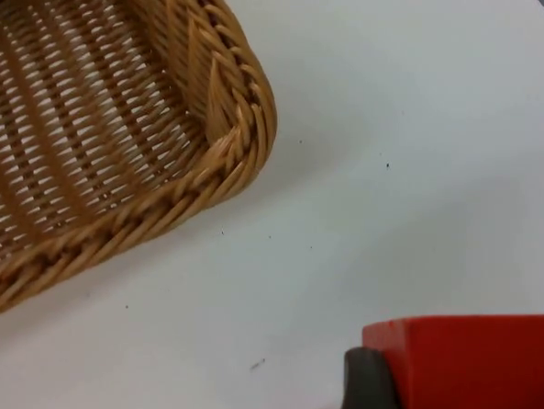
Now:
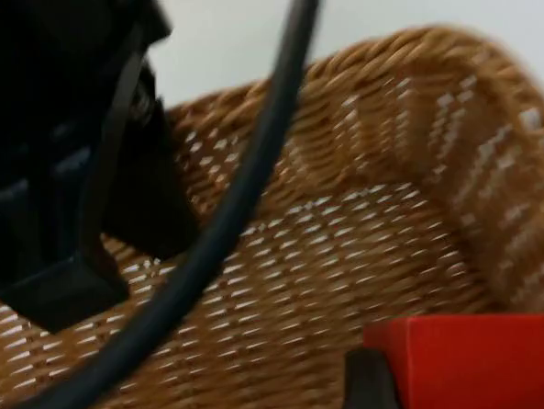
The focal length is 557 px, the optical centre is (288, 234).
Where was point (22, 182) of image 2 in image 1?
out of view
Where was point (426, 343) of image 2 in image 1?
moved
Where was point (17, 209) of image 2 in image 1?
out of view
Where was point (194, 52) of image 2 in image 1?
out of view
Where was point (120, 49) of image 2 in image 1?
out of view
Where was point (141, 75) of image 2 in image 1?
out of view
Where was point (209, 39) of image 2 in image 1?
out of view
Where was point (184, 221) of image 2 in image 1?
out of view
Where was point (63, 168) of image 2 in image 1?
out of view
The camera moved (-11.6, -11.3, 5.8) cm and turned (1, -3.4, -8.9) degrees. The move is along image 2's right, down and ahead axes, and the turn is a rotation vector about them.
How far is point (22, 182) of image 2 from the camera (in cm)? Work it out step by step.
Match in image 1: out of view, so can't triangulate
Depth by eye ≈ 14.5 cm
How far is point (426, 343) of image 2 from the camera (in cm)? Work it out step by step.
Match in image 1: it moved, so can't triangulate
Depth by eye ≈ 9.5 cm
